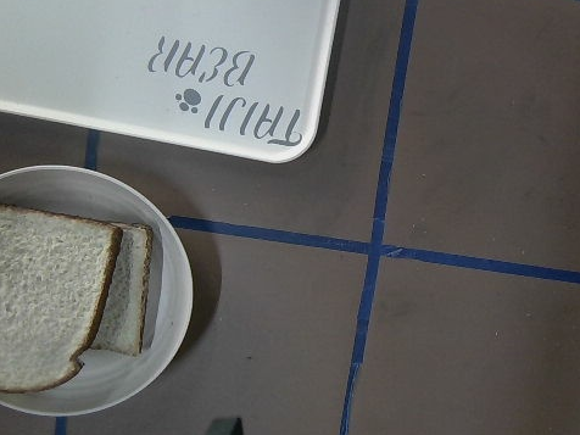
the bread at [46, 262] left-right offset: Left 272 millimeters.
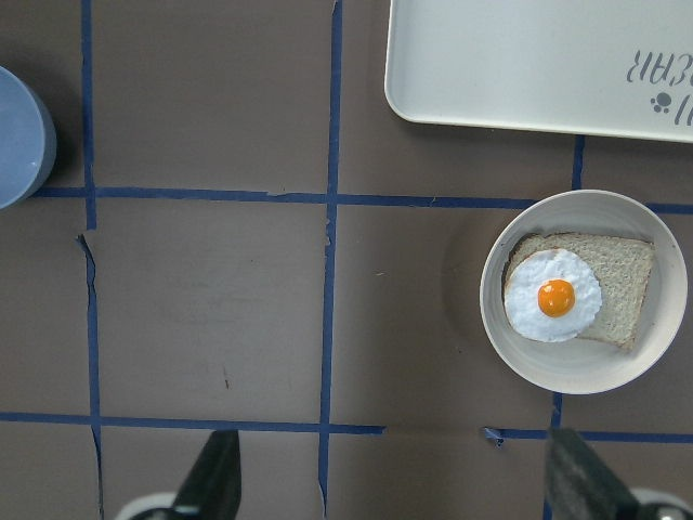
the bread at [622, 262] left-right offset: Right 251 millimeters.
